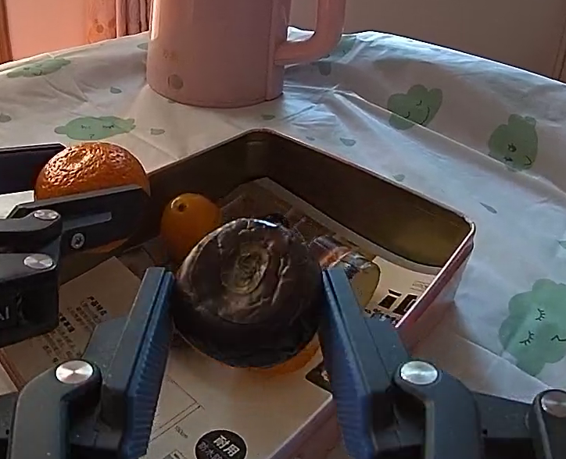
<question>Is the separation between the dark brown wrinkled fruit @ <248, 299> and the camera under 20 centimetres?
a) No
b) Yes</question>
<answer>b</answer>
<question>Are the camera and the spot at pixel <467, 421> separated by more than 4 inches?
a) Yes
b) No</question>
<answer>b</answer>
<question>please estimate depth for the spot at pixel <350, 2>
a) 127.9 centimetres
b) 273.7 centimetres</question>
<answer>a</answer>
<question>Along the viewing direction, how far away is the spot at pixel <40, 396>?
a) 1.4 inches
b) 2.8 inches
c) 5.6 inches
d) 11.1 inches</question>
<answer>b</answer>
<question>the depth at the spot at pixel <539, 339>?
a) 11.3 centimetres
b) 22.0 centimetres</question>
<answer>b</answer>
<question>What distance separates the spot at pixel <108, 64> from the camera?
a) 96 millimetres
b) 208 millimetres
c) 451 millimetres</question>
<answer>c</answer>
